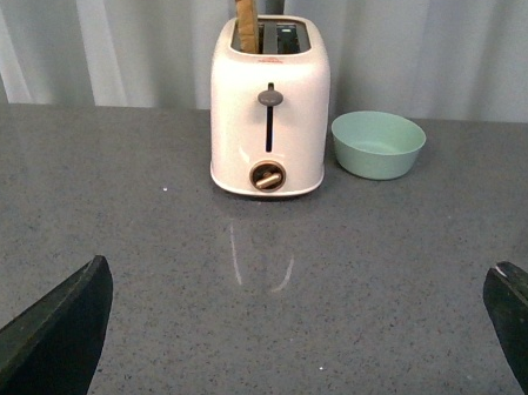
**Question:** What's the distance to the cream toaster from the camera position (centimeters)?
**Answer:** 45.2 cm.

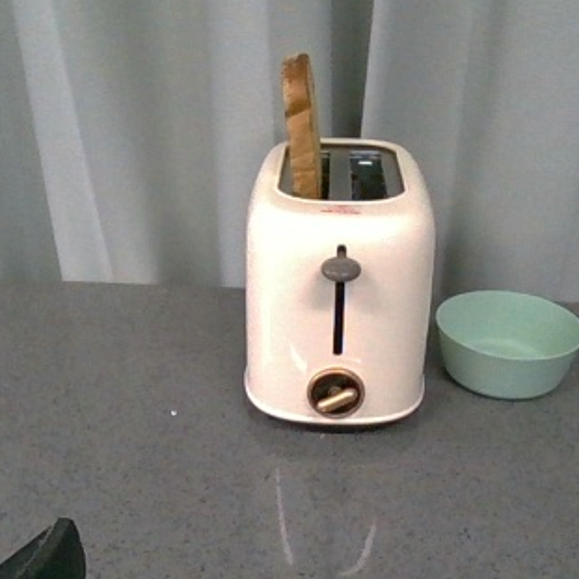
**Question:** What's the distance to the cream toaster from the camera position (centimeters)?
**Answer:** 45.5 cm.

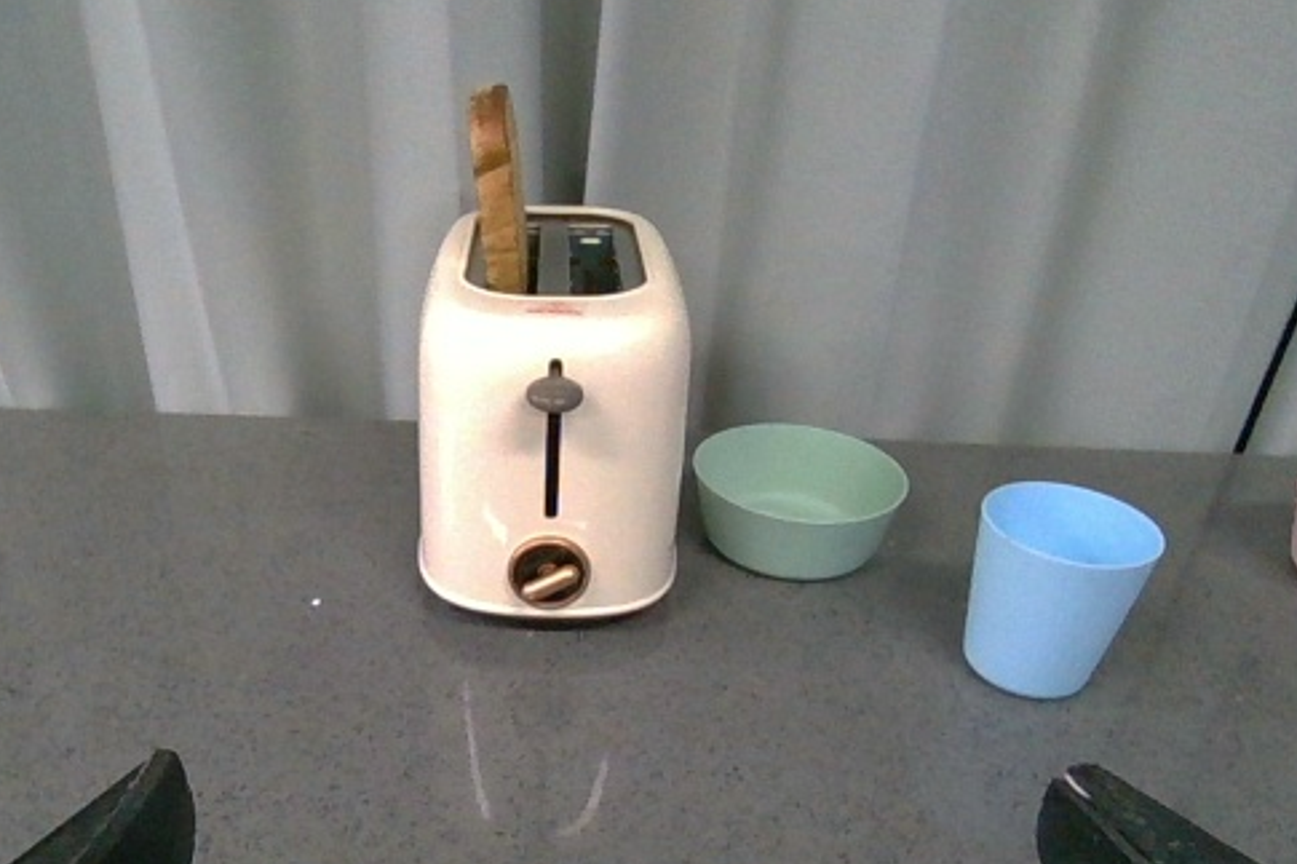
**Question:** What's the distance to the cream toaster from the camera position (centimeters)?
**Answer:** 45.6 cm.

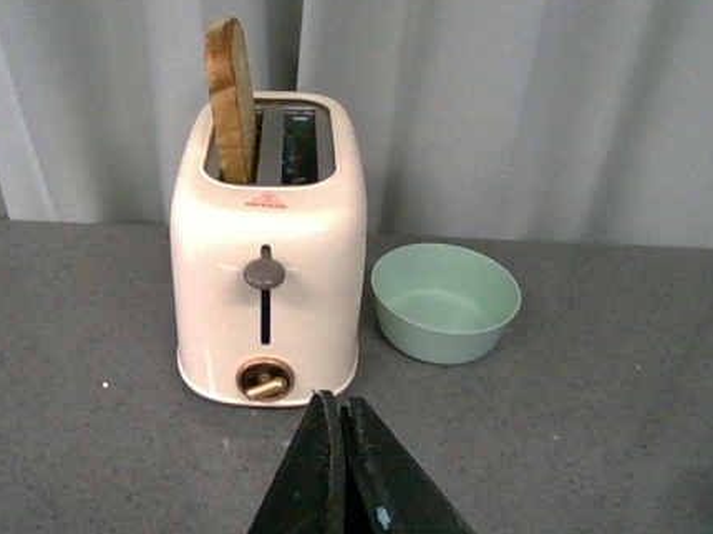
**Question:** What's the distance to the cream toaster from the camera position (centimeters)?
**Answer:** 39.3 cm.

